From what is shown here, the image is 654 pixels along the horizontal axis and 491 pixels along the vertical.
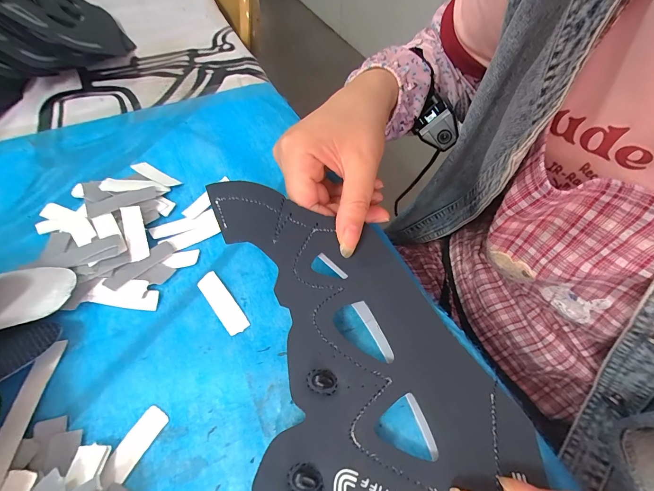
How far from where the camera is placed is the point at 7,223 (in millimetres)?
224

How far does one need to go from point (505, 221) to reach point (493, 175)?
38 millimetres

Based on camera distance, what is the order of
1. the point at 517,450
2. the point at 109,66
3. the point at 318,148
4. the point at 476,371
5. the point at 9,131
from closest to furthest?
the point at 517,450, the point at 476,371, the point at 318,148, the point at 9,131, the point at 109,66

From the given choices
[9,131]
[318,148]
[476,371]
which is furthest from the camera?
[9,131]

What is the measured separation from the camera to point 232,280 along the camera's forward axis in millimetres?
209

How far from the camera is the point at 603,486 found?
0.768ft

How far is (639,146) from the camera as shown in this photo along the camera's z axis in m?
0.159

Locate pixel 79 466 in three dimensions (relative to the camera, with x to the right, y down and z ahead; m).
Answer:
(-0.113, 0.101, 0.143)

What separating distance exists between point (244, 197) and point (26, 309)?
5.44 inches

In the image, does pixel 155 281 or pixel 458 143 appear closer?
pixel 155 281

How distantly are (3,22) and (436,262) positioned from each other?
1.604 feet

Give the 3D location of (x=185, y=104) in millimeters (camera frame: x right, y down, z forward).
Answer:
(-143, -143, 317)

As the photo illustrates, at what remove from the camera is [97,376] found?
169 millimetres

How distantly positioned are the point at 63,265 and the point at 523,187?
0.292 metres

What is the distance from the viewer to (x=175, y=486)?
14.5 centimetres

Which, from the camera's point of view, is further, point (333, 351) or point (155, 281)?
point (155, 281)

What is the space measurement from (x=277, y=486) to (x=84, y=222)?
0.699ft

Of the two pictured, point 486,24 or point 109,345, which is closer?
point 109,345

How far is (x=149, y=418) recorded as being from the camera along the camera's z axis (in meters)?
0.160

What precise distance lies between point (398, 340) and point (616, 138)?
0.517 feet

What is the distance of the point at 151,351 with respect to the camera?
0.177m

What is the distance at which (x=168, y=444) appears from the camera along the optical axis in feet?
0.506

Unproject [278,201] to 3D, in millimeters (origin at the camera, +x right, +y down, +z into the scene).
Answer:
(-30, -27, 193)
